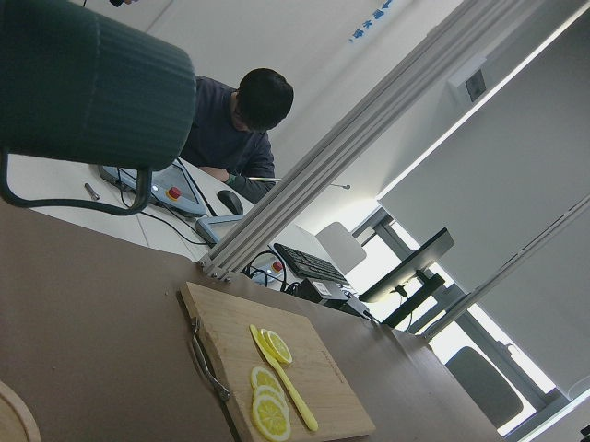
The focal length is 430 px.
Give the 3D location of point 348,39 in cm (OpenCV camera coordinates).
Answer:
(32.5, -112.4, 261.0)

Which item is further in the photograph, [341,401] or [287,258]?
[287,258]

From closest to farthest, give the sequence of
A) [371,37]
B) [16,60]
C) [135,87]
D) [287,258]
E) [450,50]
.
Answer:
[16,60] → [135,87] → [450,50] → [287,258] → [371,37]

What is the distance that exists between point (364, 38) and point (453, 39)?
221.1 centimetres

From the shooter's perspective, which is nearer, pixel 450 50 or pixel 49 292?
pixel 49 292

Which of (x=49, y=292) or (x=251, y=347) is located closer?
(x=49, y=292)

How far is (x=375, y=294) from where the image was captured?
1.262 metres

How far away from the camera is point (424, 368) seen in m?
1.331

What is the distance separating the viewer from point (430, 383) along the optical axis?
1257mm

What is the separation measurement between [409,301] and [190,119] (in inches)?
50.79

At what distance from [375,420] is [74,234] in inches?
23.60

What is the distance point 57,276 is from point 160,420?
0.183 metres

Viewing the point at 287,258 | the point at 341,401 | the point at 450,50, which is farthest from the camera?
the point at 287,258

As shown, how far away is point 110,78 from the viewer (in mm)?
209

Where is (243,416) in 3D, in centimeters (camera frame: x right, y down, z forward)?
(-5.8, 21.6, 47.9)

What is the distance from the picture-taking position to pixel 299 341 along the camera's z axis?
743mm

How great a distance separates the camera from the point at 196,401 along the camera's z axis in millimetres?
467

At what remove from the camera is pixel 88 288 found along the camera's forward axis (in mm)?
469

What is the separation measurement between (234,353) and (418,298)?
96.4 centimetres

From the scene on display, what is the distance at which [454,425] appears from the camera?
1.115m

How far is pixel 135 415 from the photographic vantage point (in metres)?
0.393

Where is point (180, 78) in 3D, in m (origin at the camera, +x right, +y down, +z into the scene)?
(-0.063, -0.080, 0.235)

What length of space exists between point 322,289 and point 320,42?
1.869 m
